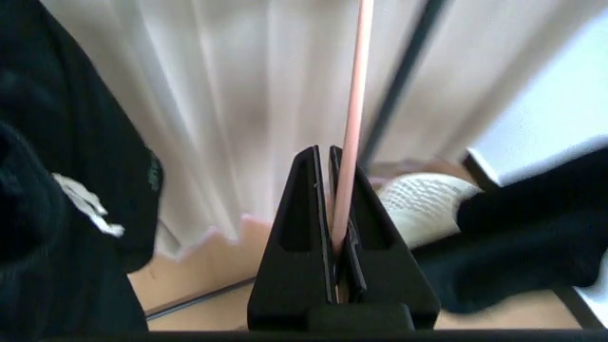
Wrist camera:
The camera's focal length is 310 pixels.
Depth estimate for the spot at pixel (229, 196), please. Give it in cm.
97.3 cm
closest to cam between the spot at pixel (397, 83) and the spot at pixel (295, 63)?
The spot at pixel (397, 83)
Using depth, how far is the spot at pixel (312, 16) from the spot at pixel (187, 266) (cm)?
102.0 cm
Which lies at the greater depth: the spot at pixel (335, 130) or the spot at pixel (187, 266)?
The spot at pixel (187, 266)
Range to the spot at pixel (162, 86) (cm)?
54.2 cm
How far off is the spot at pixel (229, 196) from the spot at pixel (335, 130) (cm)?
38.8 cm
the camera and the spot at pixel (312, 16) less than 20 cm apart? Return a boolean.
False
